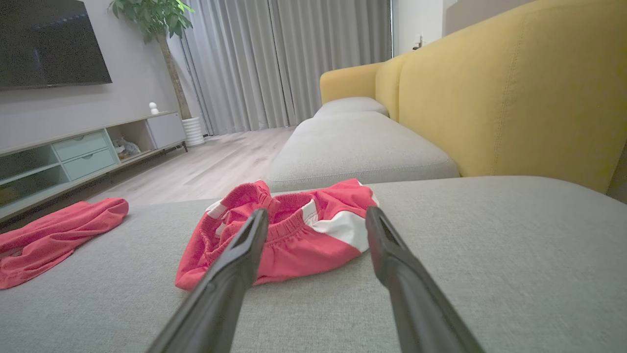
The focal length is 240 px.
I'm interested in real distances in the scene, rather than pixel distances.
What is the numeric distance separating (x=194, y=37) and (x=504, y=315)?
4.384 m

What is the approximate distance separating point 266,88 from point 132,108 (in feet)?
5.668

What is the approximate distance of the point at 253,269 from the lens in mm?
87

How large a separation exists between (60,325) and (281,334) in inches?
9.62

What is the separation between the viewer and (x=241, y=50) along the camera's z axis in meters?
3.382

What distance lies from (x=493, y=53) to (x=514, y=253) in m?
0.497

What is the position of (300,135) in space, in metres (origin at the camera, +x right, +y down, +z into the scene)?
(-0.063, -0.277, 1.101)

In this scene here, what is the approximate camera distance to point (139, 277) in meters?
0.288

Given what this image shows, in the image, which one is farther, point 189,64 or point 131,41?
point 189,64

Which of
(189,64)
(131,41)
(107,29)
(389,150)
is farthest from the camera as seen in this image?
(189,64)

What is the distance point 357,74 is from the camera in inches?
101.94

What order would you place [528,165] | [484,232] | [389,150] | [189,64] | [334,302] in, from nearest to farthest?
[334,302], [484,232], [528,165], [389,150], [189,64]

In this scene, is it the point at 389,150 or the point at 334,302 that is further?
the point at 389,150

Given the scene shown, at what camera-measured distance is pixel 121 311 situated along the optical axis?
0.246m

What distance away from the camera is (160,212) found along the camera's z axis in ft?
1.574

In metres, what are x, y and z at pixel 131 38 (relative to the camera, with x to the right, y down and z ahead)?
(-2.051, -1.777, 2.617)

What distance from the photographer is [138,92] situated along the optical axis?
2708mm

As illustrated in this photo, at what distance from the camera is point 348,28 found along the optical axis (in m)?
3.131

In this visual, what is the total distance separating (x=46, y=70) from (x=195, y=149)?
1.462m

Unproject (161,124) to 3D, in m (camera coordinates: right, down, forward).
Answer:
(-1.643, -0.777, 2.575)

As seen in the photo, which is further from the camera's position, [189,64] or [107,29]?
[189,64]

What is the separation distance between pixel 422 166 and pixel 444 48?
0.476 metres

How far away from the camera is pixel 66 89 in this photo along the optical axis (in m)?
1.983
